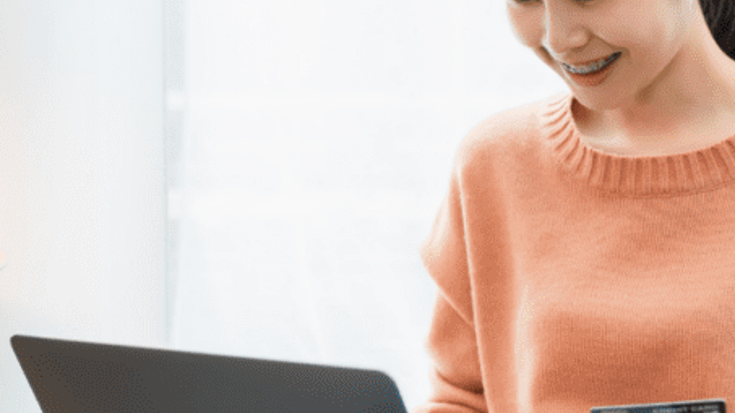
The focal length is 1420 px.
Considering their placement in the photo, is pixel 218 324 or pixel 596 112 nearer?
pixel 596 112

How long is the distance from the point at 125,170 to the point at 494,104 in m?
0.43

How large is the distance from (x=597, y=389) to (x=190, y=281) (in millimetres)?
791

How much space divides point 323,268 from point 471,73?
0.29 m

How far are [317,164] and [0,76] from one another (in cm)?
38

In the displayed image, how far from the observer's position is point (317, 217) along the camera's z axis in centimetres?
168

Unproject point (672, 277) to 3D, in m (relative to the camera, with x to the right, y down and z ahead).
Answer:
(0.21, 0.05, 1.00)

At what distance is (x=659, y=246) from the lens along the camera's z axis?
3.31 ft

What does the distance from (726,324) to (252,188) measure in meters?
0.82

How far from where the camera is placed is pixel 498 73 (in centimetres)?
165

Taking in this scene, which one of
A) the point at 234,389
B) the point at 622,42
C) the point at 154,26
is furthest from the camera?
the point at 154,26

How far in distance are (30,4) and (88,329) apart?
1.24 ft

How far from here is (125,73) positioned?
162 centimetres

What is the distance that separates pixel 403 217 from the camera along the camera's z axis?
5.51 feet

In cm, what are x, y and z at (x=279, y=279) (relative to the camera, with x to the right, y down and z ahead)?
(-10, 9, 169)

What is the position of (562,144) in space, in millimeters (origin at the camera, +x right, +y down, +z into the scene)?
(147, -46, 1077)

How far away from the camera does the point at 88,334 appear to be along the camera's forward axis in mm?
1628

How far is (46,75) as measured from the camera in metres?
1.62

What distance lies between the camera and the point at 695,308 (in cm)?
98

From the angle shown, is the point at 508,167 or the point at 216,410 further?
the point at 508,167

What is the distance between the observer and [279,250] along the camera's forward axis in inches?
66.6

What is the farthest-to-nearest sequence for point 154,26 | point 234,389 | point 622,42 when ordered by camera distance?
point 154,26, point 622,42, point 234,389

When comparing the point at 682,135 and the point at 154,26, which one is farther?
the point at 154,26
